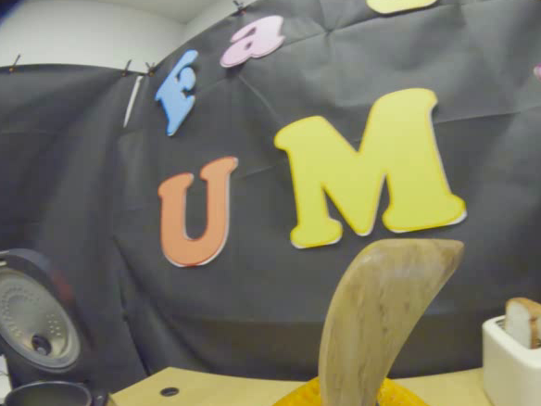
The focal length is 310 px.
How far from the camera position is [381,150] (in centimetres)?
57.5

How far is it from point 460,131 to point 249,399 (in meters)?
0.770

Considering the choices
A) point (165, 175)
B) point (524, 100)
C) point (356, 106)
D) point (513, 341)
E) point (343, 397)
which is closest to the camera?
point (343, 397)

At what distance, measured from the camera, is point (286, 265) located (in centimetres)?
66.1

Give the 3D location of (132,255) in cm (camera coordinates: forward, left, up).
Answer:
(99.8, 50.0, -17.9)

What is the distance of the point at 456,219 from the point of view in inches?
18.55

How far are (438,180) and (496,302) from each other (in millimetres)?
283

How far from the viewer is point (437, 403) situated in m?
0.350

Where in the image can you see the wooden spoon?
[373, 325]

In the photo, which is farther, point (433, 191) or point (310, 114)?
point (310, 114)

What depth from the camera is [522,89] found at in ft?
1.373

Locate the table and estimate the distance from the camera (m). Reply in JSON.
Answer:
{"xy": [202, 404], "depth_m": 0.533}

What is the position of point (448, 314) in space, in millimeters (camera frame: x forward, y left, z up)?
(452, -322, -225)

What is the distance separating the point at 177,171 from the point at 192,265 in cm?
34.9

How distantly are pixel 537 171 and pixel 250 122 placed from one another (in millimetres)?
689

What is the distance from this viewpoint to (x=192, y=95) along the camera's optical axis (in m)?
1.014

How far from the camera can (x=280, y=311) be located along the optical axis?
650 millimetres

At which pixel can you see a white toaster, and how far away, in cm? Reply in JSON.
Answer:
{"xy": [540, 372], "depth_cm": 18.9}

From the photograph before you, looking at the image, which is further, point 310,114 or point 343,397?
point 310,114

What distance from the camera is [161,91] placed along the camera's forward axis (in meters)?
1.159
